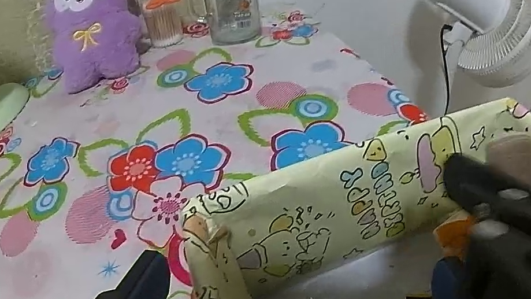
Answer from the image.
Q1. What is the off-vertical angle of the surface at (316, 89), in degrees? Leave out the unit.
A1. 90

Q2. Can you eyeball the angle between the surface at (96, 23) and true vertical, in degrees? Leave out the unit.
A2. 33

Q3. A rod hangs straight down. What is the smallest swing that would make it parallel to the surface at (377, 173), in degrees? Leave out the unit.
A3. 9

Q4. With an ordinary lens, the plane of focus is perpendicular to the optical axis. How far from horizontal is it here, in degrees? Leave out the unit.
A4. 49

